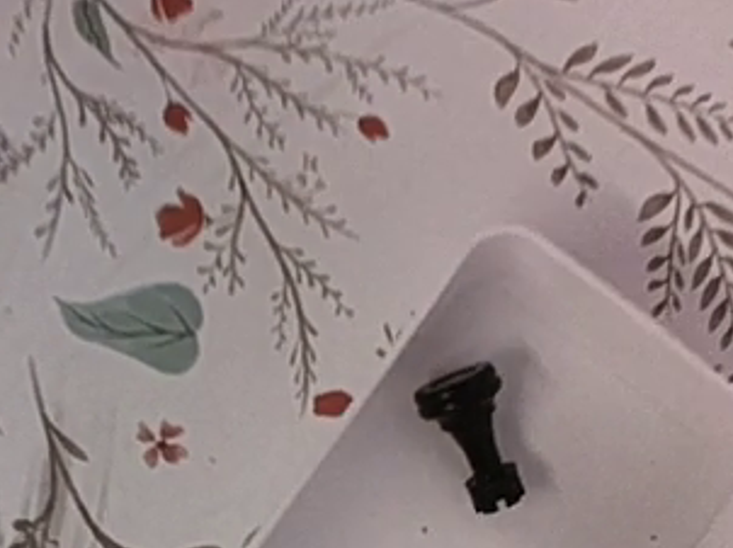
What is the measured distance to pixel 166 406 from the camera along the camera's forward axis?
0.565ft

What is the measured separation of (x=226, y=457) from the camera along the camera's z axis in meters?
0.170

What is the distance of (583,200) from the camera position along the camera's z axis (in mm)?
180

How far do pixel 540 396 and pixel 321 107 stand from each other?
3.11 inches

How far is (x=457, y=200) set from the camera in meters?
0.180

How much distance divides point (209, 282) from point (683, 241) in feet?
0.347

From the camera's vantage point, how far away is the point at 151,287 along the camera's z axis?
6.96 inches

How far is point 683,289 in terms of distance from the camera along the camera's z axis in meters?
0.177

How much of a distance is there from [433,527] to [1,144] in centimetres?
13.3

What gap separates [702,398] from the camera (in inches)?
6.68

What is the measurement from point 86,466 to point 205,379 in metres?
0.033

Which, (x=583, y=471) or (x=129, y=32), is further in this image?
(x=129, y=32)

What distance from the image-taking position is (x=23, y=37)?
188 millimetres

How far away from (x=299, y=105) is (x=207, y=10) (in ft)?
0.110

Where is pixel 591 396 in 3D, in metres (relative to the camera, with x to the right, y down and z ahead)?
(0.048, 0.025, 0.171)

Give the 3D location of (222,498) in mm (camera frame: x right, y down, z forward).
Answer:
(-30, 47, 169)

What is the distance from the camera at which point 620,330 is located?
6.82 inches

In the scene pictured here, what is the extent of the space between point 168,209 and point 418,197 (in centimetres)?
5.5

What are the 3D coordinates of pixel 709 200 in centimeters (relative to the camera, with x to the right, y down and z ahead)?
(7.9, -1.8, 18.1)
